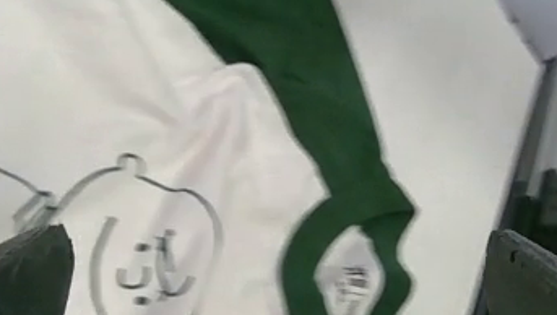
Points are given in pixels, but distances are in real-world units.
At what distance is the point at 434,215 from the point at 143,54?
25.2 cm

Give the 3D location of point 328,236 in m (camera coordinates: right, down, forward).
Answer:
(0.031, 0.048, 0.425)

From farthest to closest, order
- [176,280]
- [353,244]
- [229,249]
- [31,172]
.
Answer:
[353,244], [229,249], [176,280], [31,172]

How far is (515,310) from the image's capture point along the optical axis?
0.412ft

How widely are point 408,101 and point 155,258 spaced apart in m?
0.27

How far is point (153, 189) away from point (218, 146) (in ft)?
0.17

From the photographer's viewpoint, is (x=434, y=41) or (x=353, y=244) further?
(x=434, y=41)

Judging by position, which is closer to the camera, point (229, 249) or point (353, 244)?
point (229, 249)

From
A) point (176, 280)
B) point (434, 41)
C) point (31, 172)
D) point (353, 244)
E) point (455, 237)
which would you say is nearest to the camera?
point (31, 172)

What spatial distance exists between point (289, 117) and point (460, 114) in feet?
0.70

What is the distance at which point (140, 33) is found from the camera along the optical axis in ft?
1.25

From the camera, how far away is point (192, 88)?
39.1cm

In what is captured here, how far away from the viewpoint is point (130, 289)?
326mm

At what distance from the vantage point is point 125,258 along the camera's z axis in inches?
12.98

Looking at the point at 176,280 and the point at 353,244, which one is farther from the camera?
the point at 353,244

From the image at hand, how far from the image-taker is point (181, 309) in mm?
339

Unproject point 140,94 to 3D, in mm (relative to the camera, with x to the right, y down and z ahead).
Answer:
(-71, -32, 366)

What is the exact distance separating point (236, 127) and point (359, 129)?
11.2cm

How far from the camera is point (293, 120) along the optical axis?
43.7 centimetres

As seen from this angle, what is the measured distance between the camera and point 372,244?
0.45 meters

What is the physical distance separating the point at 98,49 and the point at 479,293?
333 millimetres

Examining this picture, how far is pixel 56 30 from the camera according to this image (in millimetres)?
345

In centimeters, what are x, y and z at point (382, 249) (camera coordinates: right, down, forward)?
(6.7, 5.9, 45.1)
